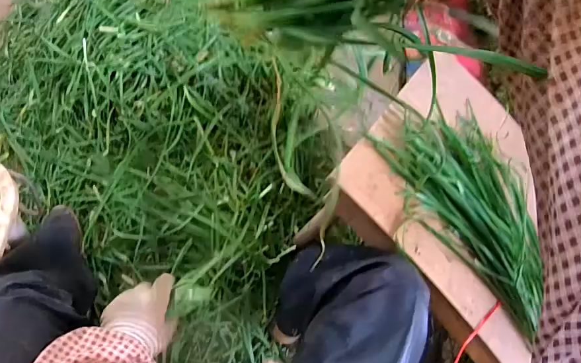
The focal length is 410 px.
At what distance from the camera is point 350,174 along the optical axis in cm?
59.5

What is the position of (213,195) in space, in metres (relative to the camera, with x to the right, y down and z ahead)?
(-0.152, 0.028, 0.795)

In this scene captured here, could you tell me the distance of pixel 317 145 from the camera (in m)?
1.06

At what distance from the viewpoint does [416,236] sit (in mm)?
578

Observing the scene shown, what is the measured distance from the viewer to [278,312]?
2.663 feet

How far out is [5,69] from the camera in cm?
87.0

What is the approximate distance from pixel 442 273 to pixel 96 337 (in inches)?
18.89

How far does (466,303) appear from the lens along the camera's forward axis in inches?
22.23

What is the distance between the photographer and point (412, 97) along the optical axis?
72.6 centimetres

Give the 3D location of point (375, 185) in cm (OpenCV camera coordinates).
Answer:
(12.6, 0.4, 59.2)

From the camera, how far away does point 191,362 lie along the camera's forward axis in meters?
0.69

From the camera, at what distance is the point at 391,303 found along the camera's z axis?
48.4 cm

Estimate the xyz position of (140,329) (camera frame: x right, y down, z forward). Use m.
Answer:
(-0.166, 0.168, 0.415)
